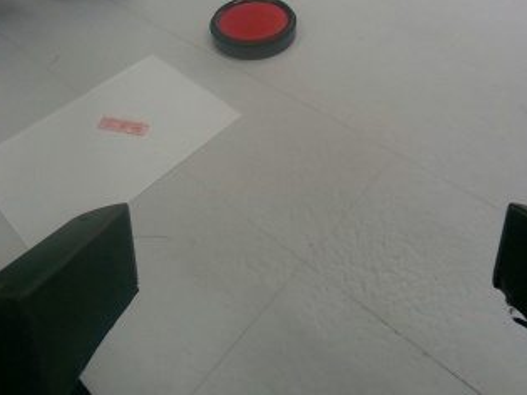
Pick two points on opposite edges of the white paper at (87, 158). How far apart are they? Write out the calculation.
Physical size ~ 14.8 cm
Edge pixels: (0, 210), (203, 90)
Apparent size = sqrt((203 - 0)**2 + (210 - 90)**2) = 236 px
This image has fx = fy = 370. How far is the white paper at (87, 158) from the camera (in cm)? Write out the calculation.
Depth = focal length * physical size / apparent size = 370 * 14.8 / 236 = 23.2 cm
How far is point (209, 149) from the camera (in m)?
0.23
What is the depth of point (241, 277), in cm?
18.6
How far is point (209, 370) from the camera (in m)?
0.16
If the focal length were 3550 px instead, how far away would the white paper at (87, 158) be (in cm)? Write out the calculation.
Depth = focal length * physical size / apparent size = 3550 * 14.8 / 236 = 222.6 cm
